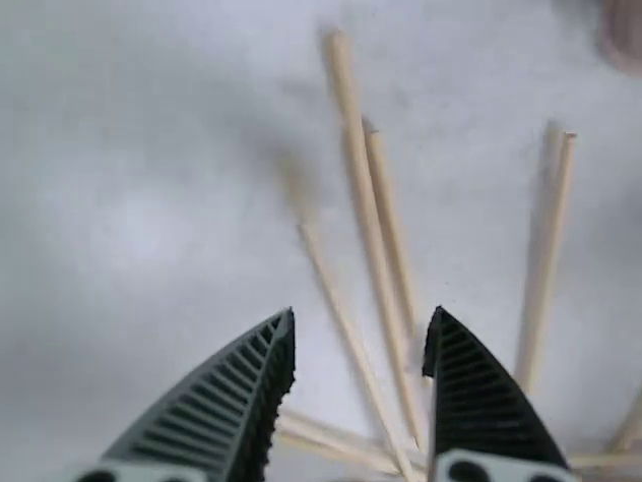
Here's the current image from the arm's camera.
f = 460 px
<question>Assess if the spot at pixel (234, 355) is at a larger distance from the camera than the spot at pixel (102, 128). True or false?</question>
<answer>False.</answer>
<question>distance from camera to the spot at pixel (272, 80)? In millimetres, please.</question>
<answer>148</answer>
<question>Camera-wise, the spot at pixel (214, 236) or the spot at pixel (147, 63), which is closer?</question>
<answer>spot at pixel (147, 63)</answer>
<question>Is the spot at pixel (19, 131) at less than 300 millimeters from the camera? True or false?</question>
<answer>True.</answer>
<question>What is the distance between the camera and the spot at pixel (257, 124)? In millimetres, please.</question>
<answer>155</answer>
